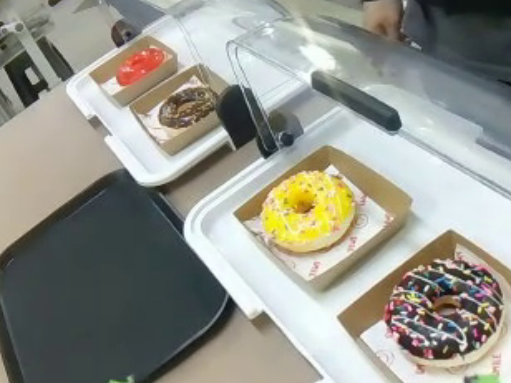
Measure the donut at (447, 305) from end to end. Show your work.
Real size ~ 9.2 cm
Opposite edges: (385, 312), (503, 312)
Size in pixels = 503 - 385 = 118 px
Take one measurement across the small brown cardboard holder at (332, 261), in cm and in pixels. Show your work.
Real size ~ 13.0 cm
Opposite edges: (274, 256), (374, 171)
Size in pixels = sqrt((374 - 274)**2 + (256 - 171)**2) = 131 px
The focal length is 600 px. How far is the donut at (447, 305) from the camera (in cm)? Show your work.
Distance = focal length * real size / size in pixels = 600 * 9.2 / 118 = 46.8 cm
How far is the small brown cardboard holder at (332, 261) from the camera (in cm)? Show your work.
Distance = focal length * real size / size in pixels = 600 * 13.0 / 131 = 59.5 cm
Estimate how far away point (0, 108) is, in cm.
229.8
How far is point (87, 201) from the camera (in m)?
0.79
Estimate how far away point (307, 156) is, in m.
0.64
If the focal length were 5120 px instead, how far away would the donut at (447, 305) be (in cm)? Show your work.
Distance = focal length * real size / size in pixels = 5120 * 9.2 / 118 = 399.2 cm
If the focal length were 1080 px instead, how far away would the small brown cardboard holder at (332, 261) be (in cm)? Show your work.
Distance = focal length * real size / size in pixels = 1080 * 13.0 / 131 = 107.2 cm
